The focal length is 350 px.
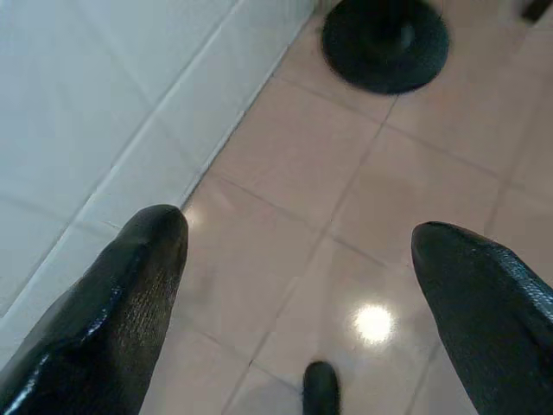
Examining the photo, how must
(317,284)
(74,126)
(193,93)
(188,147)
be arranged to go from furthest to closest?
(317,284) → (188,147) → (193,93) → (74,126)

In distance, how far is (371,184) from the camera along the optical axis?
753mm

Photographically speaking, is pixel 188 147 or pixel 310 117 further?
pixel 310 117

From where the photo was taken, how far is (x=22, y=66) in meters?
0.295

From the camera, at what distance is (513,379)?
63 mm

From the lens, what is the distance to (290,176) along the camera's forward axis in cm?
76.3

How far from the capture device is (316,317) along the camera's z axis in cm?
67.2

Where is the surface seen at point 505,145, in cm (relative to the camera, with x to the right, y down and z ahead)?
(49.9, -13.5, 76.8)

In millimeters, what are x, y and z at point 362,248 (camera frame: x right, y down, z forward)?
(169, 84, 708)

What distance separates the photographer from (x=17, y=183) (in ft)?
1.134

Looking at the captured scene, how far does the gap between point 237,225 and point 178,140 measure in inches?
9.24

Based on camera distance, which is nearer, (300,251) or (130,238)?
(130,238)

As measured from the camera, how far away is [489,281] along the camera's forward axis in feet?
0.223

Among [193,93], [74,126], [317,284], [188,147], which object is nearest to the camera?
[74,126]

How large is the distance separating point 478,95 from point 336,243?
18.73 inches

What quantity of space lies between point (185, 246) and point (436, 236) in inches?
2.74

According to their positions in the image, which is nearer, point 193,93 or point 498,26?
point 193,93

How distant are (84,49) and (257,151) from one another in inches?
18.37

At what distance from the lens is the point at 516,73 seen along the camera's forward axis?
0.795 m

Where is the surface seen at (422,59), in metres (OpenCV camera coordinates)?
(0.325, -0.335, 0.791)

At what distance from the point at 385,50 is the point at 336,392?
2.365 feet

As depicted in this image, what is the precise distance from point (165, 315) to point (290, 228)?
64.7 centimetres

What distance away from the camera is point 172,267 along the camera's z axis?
8.8 centimetres
